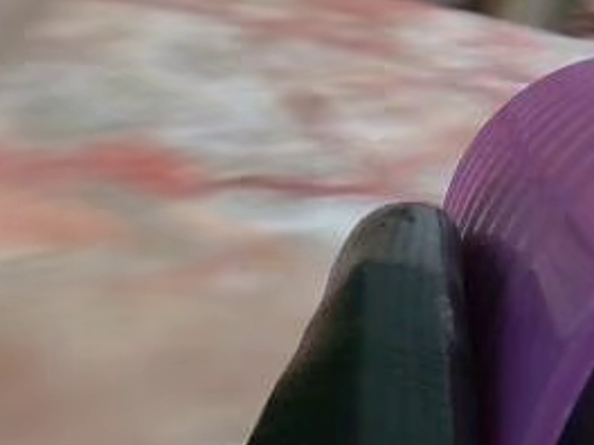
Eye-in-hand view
> Find the distance between the surface at column 95, row 407 and the camera. Report lengths in centimetres.
31.5 centimetres.
> Camera distance of the surface at column 194, row 228, in centimetres?
41.6 centimetres.
> How far off is the surface at column 205, row 279 from the surface at column 356, row 243, in centimetres?
30.2 centimetres.
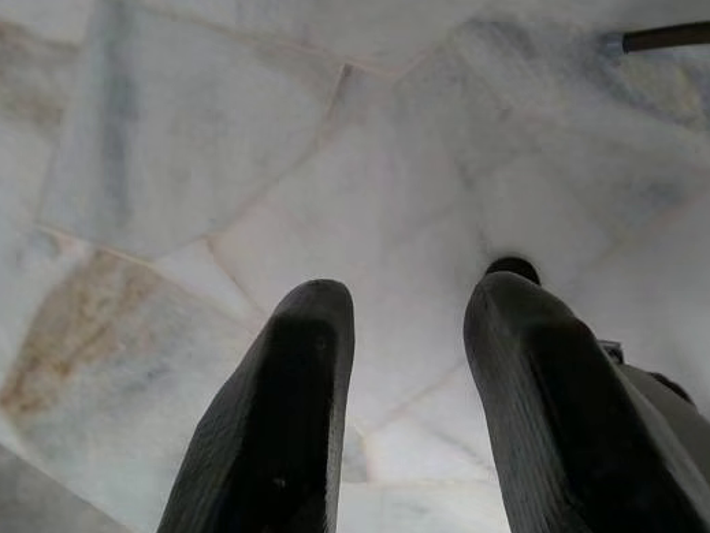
> Find the distance between the surface at column 666, row 97 and the camera. Report lengths in centimetres.
62.6 centimetres.
> Camera distance of the surface at column 231, row 272, in centimetres?
73.2 centimetres.
> How far off is the surface at column 402, row 381 from the surface at column 231, row 272, in centimetres?
26.2 centimetres.
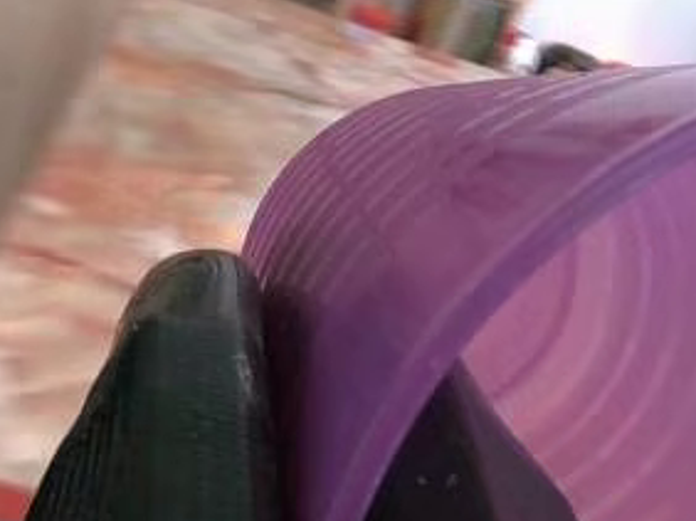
> Find the distance between the surface at column 206, row 75 and the camera. Report lengths in centimetres.
78.3 centimetres.
> Camera distance of the surface at column 684, row 253, in centimetres?
13.9 centimetres.
> How far off is the surface at column 465, row 401 from the surface at column 92, row 203, in centimetres?
46.6 centimetres.
